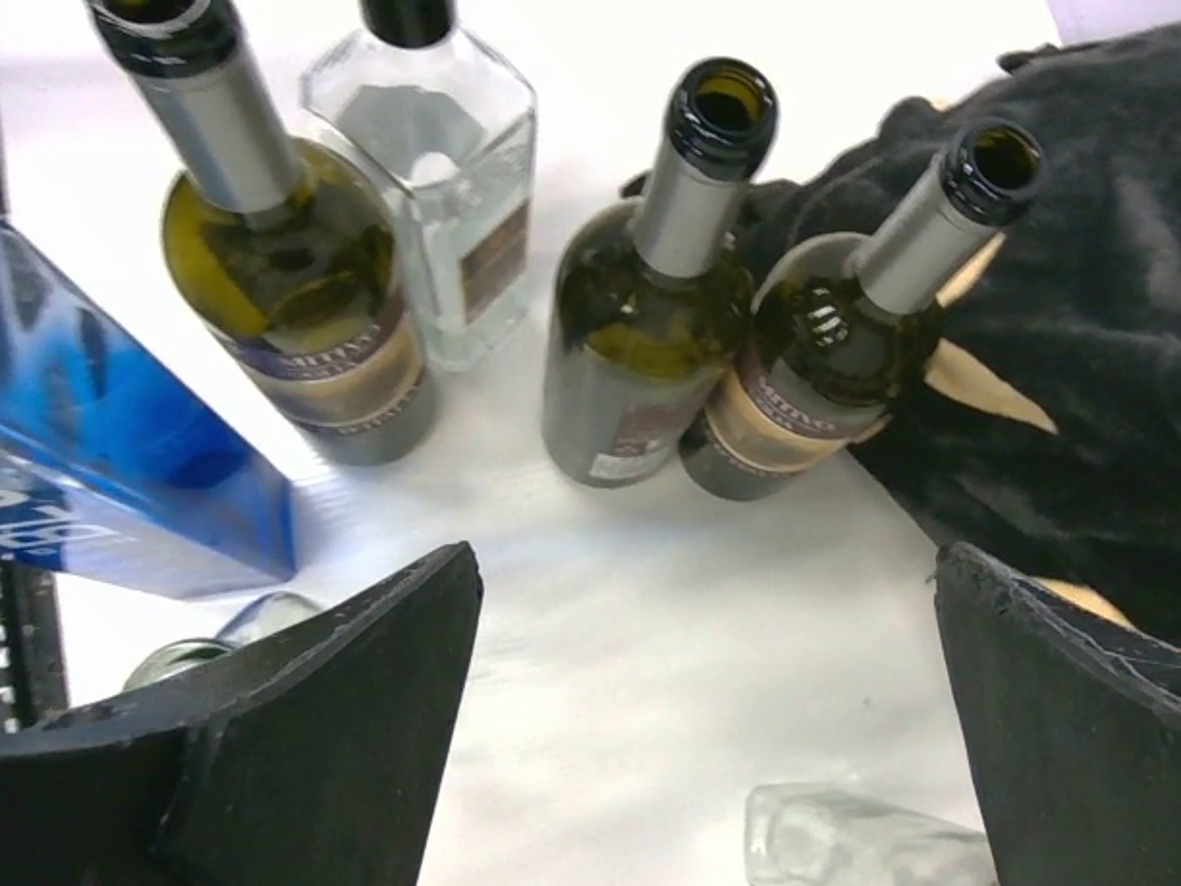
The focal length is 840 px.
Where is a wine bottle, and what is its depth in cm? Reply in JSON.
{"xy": [276, 240], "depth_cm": 26.0}
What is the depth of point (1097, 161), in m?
0.33
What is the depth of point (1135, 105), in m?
0.35
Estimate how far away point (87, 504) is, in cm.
23.5
